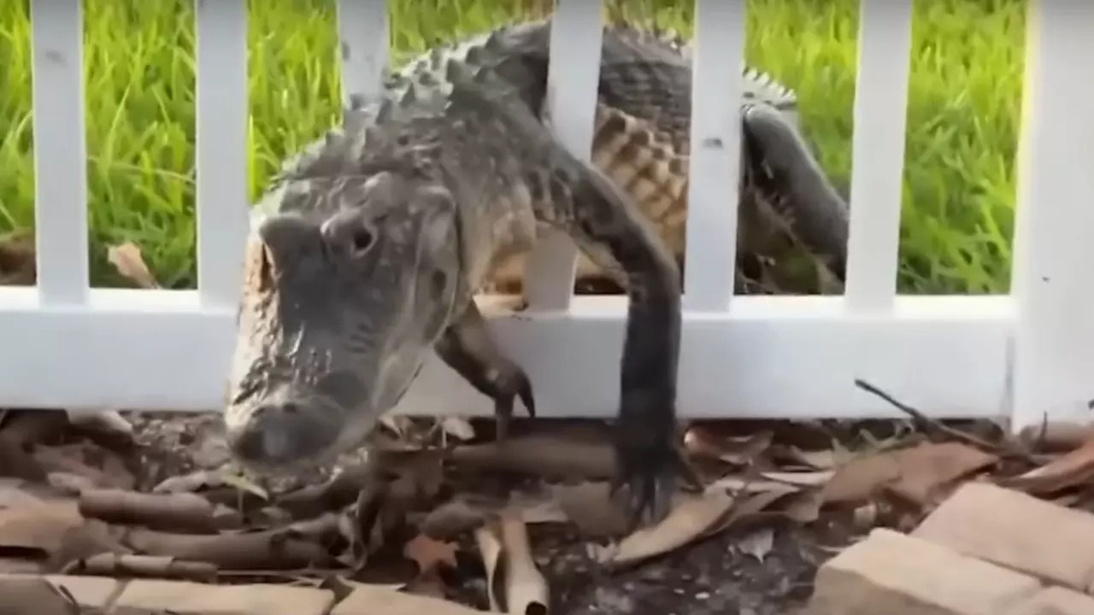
Measure how far the stone paver at (223,599) and the alligator at (452,231) are from each other.
[A] 0.14 m
[B] 0.35 m
[C] 0.22 m
=> B
How long is the fallen twig at (946,428) physically?
[A] 0.18 m
[B] 0.11 m
=> A
Depth estimate for the fallen twig at (946,428), please.
[A] 0.47 m
[B] 1.30 m
[C] 0.78 m
[D] 2.16 m
=> D
Give the depth of the alligator at (452,231) relative to the camera.
[A] 1.93 m
[B] 1.08 m
=> A
